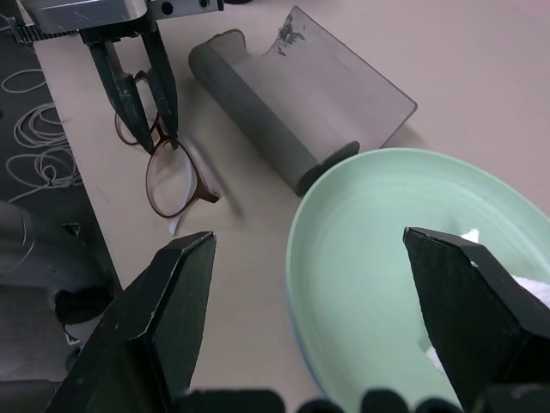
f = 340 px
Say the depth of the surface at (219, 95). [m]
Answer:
Close to 0.272 m.
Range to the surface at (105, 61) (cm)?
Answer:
Roughly 20.2 cm from the viewpoint.
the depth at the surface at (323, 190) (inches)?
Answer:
The surface at (323, 190) sits about 8.6 in away.
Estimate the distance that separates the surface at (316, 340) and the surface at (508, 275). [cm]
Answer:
Around 12.0 cm, point to point.
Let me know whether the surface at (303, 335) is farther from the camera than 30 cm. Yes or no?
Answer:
no
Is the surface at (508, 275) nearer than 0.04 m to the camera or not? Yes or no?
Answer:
no
